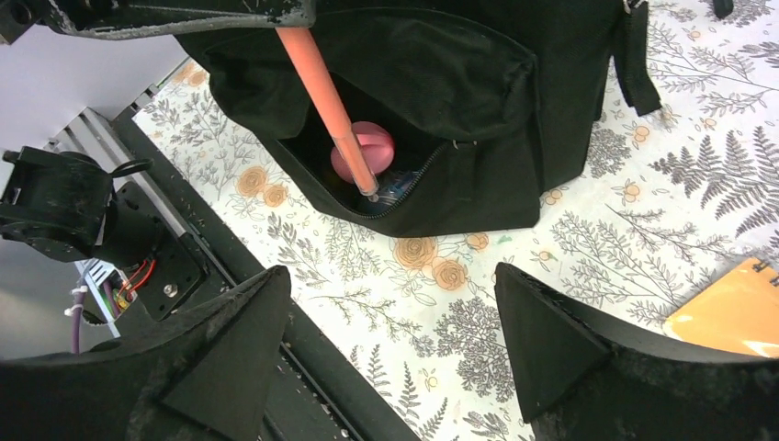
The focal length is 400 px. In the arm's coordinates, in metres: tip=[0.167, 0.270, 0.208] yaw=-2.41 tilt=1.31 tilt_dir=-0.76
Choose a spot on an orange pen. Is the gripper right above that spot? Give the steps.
Orange pen: at (296, 37)
Where the gripper would land: (465, 345)
Error right in the picture ~ -0.023 m
Error up in the picture ~ 0.080 m
Picture right, in the arm's axes = (cos(yaw), sin(yaw)) = (cos(-2.41), sin(-2.41)) = (-0.744, -0.668)
Picture up, in the arm's axes = (-sin(yaw), cos(yaw)) = (0.668, -0.744)
Move = error right * picture right + error up * picture up = -0.023 * (-0.744, -0.668) + 0.080 * (0.668, -0.744) = (0.071, -0.044) m
Goal = tip + move = (0.167, 0.270) + (0.071, -0.044) = (0.238, 0.226) m
Length of the move = sqrt(0.071**2 + (-0.044)**2) = 0.084 m
Lined up (within 0.02 m)? 0.084 >= 0.02, so no
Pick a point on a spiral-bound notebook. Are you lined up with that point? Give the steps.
Spiral-bound notebook: at (726, 321)
Where the gripper would land: (465, 345)
Error right in the picture ~ 0.183 m
Error up in the picture ~ 0.008 m
Picture right, in the arm's axes = (cos(yaw), sin(yaw)) = (cos(-2.41), sin(-2.41)) = (-0.744, -0.668)
Picture up, in the arm's axes = (-sin(yaw), cos(yaw)) = (0.668, -0.744)
Move = error right * picture right + error up * picture up = 0.183 * (-0.744, -0.668) + 0.008 * (0.668, -0.744) = (-0.131, -0.128) m
Goal = tip + move = (0.167, 0.270) + (-0.131, -0.128) = (0.036, 0.142) m
Length of the move = sqrt((-0.131)**2 + (-0.128)**2) = 0.183 m
Lined up (within 0.02 m)? 0.183 >= 0.02, so no
